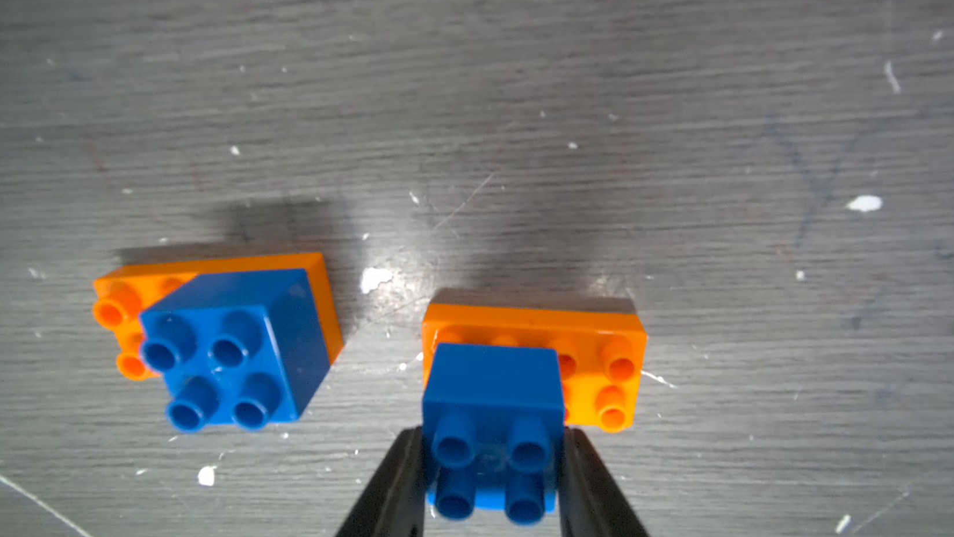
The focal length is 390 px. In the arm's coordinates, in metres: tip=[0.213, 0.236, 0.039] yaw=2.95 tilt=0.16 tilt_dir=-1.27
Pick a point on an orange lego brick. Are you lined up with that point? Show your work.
Orange lego brick: pixel (598, 343)
Spot straight below the gripper: (507, 446)
Error right in the picture ≈ 0.023 m
Error up in the picture ≈ 0.016 m
Picture right, in the arm's axes = (cos(yaw), sin(yaw)) = (cos(2.95), sin(2.95)) = (-0.982, 0.190)
Picture up, in the arm's axes = (-sin(yaw), cos(yaw)) = (-0.190, -0.982)
Move = error right × picture right + error up × picture up = 0.023 × (-0.982, 0.190) + 0.016 × (-0.190, -0.982) = (-0.026, -0.011) m
Goal = tip + move = (0.213, 0.236) + (-0.026, -0.011) = (0.187, 0.225) m
Distance to move = √((-0.026)² + (-0.011)²) = 0.028 m
Lined up (within 0.02 m)? 0.028 ≥ 0.02, so no
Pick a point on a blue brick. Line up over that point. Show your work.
Blue brick: pixel (235, 346)
Spot straight below the gripper: (507, 446)
Error right in the picture ≈ -0.065 m
Error up in the picture ≈ 0.023 m
Picture right, in the arm's axes = (cos(yaw), sin(yaw)) = (cos(2.95), sin(2.95)) = (-0.982, 0.190)
Picture up, in the arm's axes = (-sin(yaw), cos(yaw)) = (-0.190, -0.982)
Move = error right × picture right + error up × picture up = -0.065 × (-0.982, 0.190) + 0.023 × (-0.190, -0.982) = (0.059, -0.035) m
Goal = tip + move = (0.213, 0.236) + (0.059, -0.035) = (0.272, 0.201) m
Distance to move = √(0.059² + (-0.035)²) = 0.069 m
Lined up before moving (within 0.02 m)? 0.069 ≥ 0.02, so no
